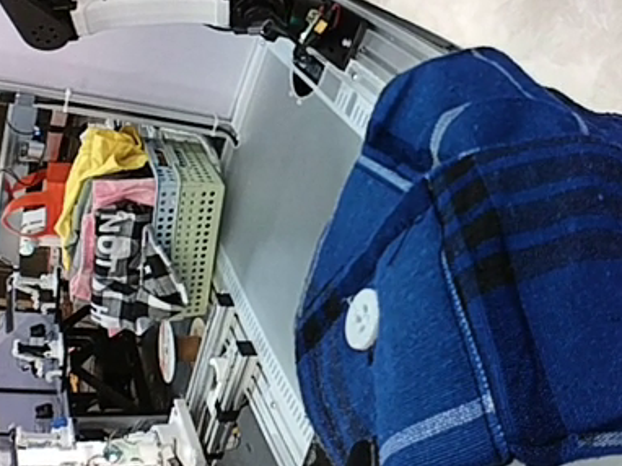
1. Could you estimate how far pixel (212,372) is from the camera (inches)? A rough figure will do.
about 37 in
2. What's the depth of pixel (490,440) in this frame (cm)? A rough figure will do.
about 8 cm
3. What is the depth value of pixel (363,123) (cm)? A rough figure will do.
about 62 cm
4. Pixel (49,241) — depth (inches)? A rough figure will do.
about 41 in
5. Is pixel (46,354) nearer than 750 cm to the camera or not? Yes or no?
yes
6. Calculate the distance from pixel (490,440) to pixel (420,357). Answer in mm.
about 18 mm
